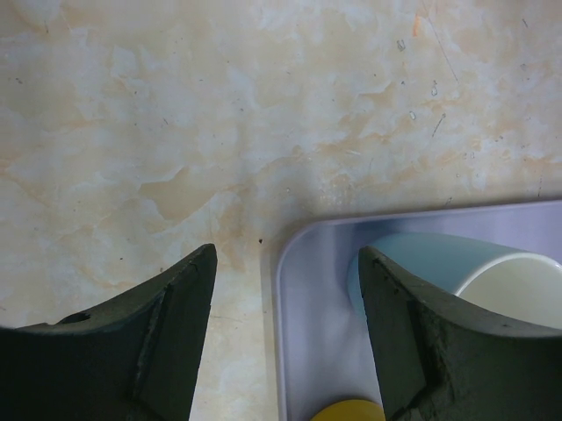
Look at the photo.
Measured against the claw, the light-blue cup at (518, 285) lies right.
